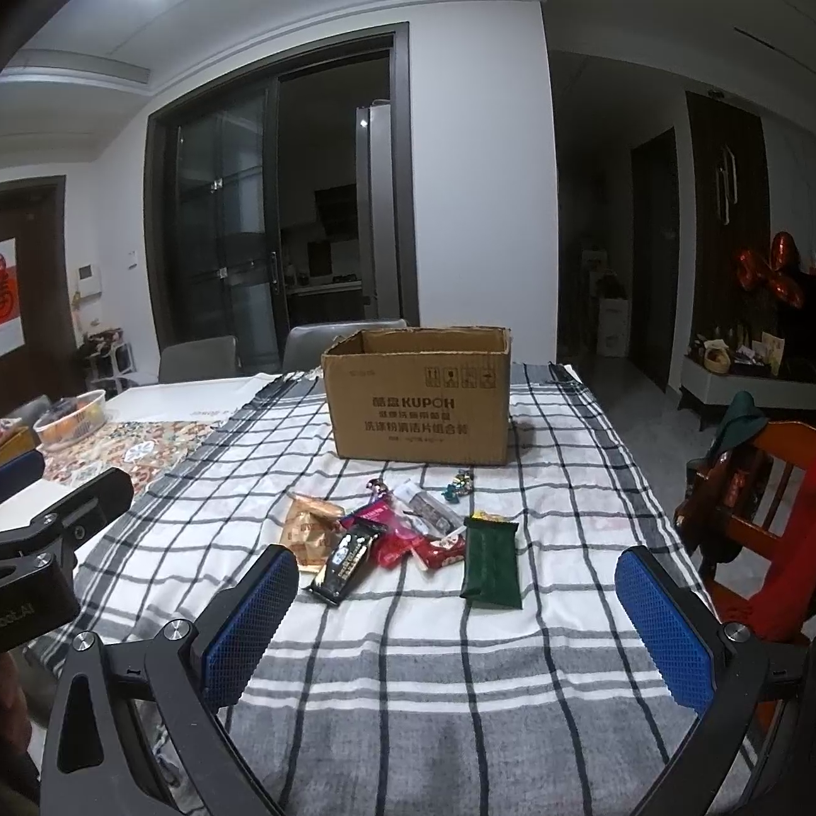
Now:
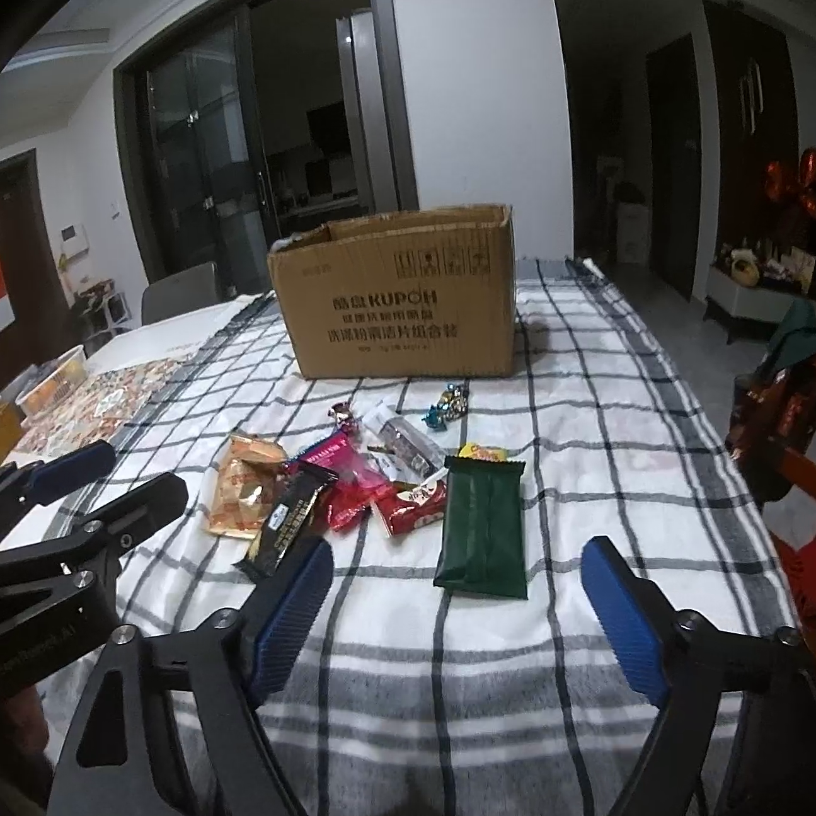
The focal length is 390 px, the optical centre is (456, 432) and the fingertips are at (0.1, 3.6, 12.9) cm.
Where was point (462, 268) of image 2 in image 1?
[474, 383]
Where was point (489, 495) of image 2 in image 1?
[495, 544]
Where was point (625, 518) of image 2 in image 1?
[588, 560]
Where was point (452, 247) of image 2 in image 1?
[468, 368]
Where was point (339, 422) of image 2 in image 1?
[378, 492]
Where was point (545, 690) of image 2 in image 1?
[538, 662]
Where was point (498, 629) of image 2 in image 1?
[504, 626]
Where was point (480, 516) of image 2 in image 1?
[489, 556]
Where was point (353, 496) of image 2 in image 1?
[396, 544]
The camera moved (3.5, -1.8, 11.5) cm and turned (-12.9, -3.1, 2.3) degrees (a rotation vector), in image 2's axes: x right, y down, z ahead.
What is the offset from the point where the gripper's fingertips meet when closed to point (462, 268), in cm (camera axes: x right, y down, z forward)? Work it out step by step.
Match in image 1: (474, 383)
Lens distortion: small
Without the rotation = (474, 383) rotated by (12.9, 3.1, -2.3) degrees = (493, 288)
Parallax in x = 493 − 462 = 31 px
Pixels from centre = 493 − 456 = 37 px
Depth = (focal length × move right − pixels from centre × move ahead) / parallax = (390 × 3.5 − 37 × 11.5) / 31 = (1365 − 425.5) / 31 = 939.5 / 31 = 30.3 cm
Right of the camera ≈ 0.4 cm
Down from the camera ≈ -13.6 cm
Offset = (right, down, depth) − fingertips = (0.4, -13.6, 30.3) − (0.1, 3.6, 12.9) = (0.3, -17.2, 17.4) cm
Between the fingers? no
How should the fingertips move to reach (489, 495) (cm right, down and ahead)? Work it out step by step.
Match in image 1: (495, 544)
Lens distortion: too large to triangulate
Depth ≈ 23.4 cm
Right of the camera = (x − centre x) × depth / focal length = (489 − 456) × 23.4 / 390 = 2.0 cm
Down from the camera = (y − centre y) × depth / focal length = (495 − 432) × 23.4 / 390 = 3.8 cm
Offset = (right, down, depth) − fingertips = (2.0, 3.8, 23.4) − (0.1, 3.6, 12.9) = (1.9, 0.2, 10.5) cm
Between the fingers? no
